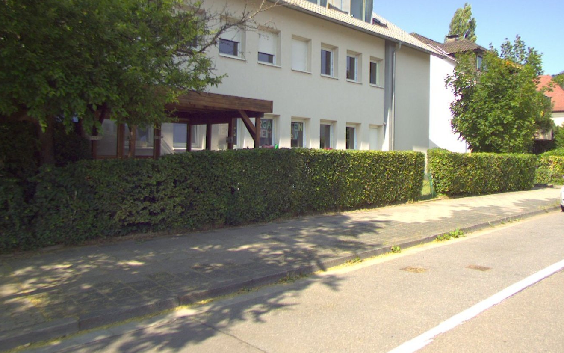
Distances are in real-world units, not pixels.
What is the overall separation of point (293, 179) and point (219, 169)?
2.09m

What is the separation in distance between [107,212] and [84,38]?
8.63 feet

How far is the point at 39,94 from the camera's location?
4.94 meters

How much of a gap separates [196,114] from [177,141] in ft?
7.11

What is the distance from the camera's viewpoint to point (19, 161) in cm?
719

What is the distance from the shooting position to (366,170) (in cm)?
1126

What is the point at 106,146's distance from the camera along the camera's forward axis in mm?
11252

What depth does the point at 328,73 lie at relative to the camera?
1776 centimetres

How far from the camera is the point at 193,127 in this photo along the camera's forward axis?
11.5 metres

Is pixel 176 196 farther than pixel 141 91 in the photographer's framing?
Yes

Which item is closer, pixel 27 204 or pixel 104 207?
pixel 27 204

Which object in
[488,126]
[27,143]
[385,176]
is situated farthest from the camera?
[488,126]

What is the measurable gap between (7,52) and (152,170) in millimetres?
2805

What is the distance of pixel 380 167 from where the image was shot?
1171 cm

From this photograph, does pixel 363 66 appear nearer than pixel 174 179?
No

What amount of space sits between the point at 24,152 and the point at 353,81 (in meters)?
14.1

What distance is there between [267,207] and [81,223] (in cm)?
386

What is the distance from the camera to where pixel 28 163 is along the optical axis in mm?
7394

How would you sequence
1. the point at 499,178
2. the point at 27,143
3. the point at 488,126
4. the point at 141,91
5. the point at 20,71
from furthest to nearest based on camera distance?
the point at 488,126
the point at 499,178
the point at 27,143
the point at 141,91
the point at 20,71

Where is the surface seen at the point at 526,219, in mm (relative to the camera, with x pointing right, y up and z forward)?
(6051, -1010, 10878)

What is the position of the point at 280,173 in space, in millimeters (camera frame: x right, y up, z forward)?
(-46, 56, 9045)

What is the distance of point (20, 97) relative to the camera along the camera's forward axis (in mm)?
5110

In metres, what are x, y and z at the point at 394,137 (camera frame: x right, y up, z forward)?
(5.21, 1.74, 19.94)
